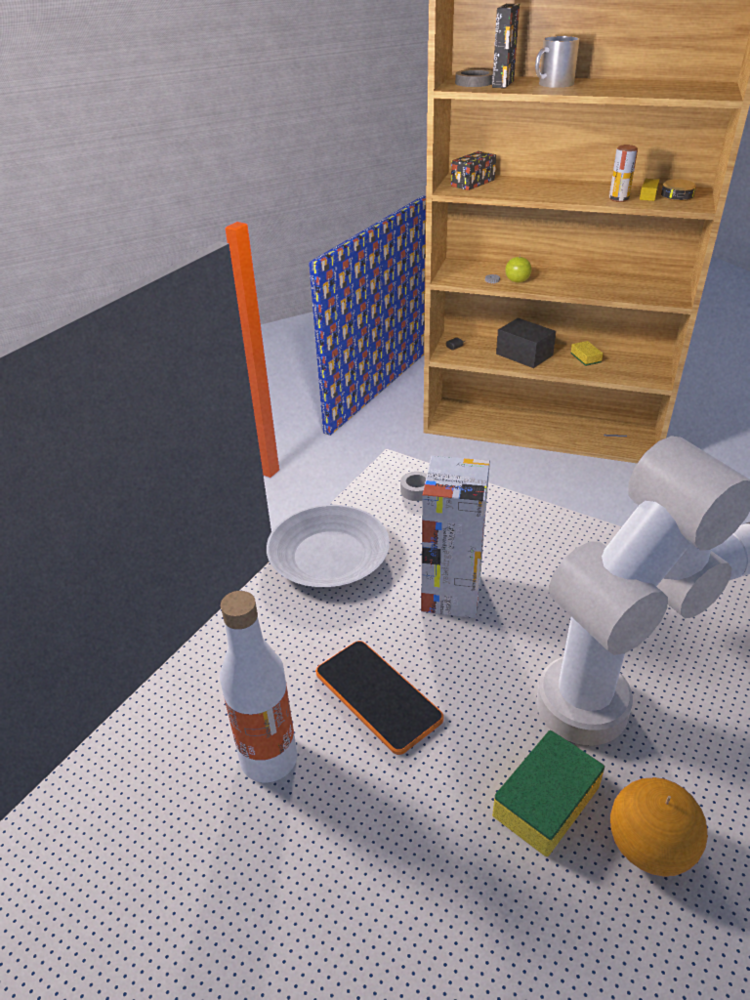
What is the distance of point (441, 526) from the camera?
86.7 cm

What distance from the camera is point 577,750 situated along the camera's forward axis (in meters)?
0.759

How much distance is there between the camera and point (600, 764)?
747 mm

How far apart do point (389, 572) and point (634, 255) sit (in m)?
1.723

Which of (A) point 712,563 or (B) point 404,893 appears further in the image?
(A) point 712,563

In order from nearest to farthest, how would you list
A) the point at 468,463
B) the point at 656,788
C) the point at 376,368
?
the point at 656,788 → the point at 468,463 → the point at 376,368

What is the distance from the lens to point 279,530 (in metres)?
1.057

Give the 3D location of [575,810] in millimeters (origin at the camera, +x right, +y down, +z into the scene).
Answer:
(188, 290, 721)

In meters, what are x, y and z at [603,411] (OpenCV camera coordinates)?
(0.789, -0.306, 2.666)

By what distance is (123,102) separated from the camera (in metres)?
2.648

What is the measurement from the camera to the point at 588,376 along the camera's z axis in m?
2.392

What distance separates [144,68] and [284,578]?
234.7cm

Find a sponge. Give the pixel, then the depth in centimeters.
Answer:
[548,792], 72.5 centimeters

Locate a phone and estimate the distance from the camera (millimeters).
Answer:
(380, 696), 852 millimeters

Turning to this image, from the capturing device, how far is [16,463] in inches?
38.76

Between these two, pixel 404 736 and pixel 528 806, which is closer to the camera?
pixel 528 806

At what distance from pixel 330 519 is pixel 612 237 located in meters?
1.657

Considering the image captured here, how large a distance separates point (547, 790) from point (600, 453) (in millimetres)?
1930

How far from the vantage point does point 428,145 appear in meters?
2.087
